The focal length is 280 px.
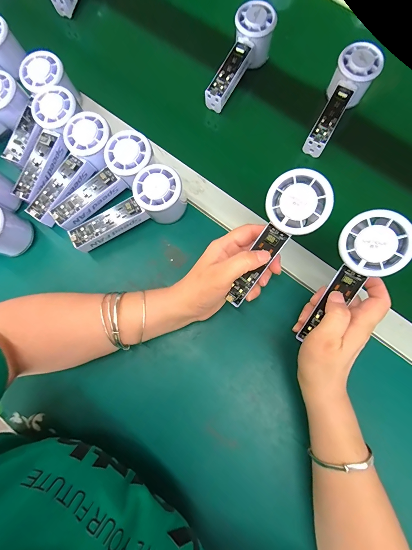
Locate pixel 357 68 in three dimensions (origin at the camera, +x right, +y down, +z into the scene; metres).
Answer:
(0.203, -0.277, 0.378)

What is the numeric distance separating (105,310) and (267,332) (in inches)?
7.55

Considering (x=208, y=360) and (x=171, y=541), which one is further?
(x=208, y=360)

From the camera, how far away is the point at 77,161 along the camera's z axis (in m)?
0.36

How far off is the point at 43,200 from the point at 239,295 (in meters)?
0.27

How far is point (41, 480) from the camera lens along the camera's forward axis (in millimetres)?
196

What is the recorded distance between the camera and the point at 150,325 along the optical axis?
0.996ft

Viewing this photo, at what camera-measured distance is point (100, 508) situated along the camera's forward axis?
0.21m

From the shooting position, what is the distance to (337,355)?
0.26m

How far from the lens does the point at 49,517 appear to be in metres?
0.18

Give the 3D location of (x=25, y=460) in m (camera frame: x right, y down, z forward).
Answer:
(-0.130, 0.133, 0.203)

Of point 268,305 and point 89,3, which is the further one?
point 89,3

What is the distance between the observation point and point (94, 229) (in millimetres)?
346

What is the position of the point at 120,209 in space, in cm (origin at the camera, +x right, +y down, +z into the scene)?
(-10.6, -8.0, 34.8)

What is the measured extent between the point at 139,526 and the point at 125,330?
0.16 metres

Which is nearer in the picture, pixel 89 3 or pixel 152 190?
pixel 152 190

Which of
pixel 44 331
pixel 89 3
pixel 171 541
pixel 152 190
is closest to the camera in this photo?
pixel 171 541

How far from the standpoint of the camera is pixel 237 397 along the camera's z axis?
33.5cm

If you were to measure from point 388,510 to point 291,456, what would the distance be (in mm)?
93

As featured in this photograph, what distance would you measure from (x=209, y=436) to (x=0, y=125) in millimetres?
492

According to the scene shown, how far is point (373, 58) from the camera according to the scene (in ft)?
1.24

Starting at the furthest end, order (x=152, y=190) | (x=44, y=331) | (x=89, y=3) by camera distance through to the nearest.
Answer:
1. (x=89, y=3)
2. (x=152, y=190)
3. (x=44, y=331)

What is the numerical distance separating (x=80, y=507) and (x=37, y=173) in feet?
1.19
